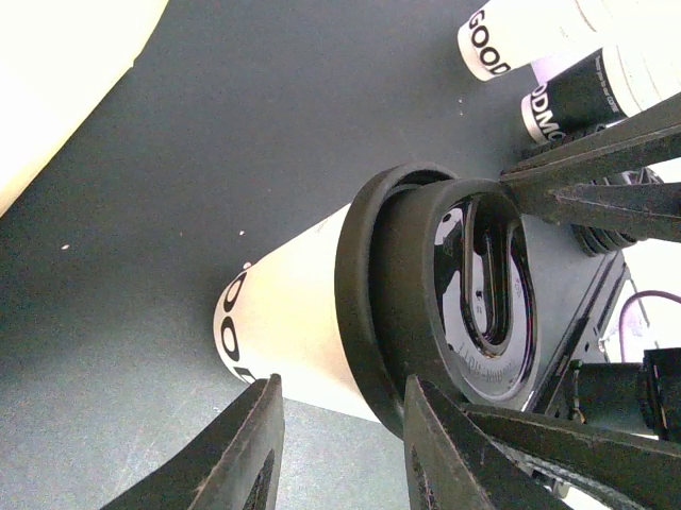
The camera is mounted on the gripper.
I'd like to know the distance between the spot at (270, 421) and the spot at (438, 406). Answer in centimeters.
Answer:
3.4 cm
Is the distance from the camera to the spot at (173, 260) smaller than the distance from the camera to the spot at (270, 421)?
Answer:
nope
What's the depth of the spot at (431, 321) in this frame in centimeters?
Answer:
9.7 cm
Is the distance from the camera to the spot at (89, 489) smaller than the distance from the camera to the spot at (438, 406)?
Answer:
nope
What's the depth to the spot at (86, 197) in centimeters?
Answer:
17.3 cm
